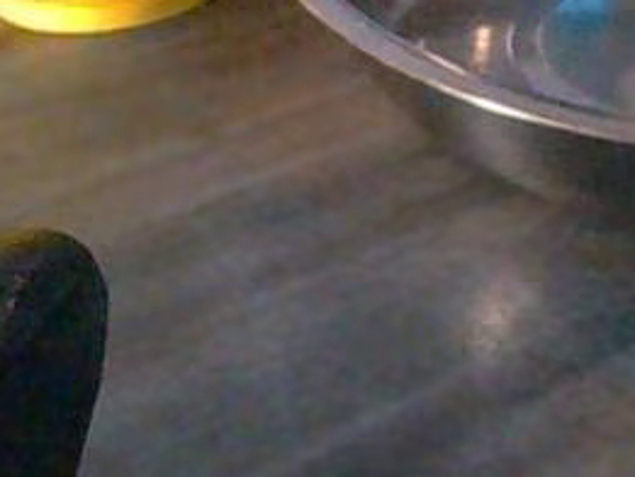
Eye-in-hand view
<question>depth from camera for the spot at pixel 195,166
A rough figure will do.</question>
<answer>17 cm or so.</answer>
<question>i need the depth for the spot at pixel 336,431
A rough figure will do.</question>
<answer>Its depth is about 12 cm.</answer>
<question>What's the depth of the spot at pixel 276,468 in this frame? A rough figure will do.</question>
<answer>Around 12 cm.</answer>
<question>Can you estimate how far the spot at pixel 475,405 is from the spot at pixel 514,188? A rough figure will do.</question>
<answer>I'd say 5 cm.</answer>
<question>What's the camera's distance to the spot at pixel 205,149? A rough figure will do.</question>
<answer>Looks like 17 cm.</answer>
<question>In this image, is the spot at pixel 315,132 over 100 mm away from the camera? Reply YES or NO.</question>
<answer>YES</answer>
